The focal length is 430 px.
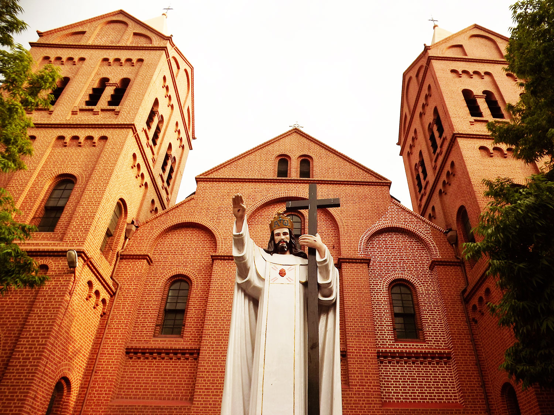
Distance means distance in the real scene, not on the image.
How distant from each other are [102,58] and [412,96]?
50.0ft

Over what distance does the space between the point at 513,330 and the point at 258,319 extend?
24.6 feet

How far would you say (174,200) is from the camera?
2162 cm

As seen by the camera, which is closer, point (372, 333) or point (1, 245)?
point (1, 245)

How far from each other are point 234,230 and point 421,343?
8.57 m

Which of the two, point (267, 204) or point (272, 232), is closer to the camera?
point (272, 232)

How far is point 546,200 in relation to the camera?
743cm

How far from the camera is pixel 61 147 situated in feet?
48.7

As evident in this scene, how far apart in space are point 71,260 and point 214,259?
416 centimetres

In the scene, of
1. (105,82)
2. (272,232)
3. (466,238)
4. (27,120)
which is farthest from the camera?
(105,82)

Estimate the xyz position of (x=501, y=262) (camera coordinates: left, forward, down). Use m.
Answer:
(-3.91, 7.53, 0.96)

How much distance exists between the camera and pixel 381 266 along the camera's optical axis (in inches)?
539

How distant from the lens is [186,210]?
15016 mm

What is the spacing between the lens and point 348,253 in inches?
539

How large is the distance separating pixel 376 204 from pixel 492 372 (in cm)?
630

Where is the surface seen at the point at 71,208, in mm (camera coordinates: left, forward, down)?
(6096, 12828, 22)

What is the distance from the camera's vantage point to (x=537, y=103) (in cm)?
896

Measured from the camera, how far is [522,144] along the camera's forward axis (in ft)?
30.6

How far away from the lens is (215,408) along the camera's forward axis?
422 inches

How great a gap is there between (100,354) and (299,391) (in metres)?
8.43

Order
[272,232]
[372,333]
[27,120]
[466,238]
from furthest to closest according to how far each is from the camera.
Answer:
[466,238], [372,333], [27,120], [272,232]

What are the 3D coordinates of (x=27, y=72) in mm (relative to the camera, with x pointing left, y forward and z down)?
(5607, 9734, -3034)

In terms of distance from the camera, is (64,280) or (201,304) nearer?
(64,280)
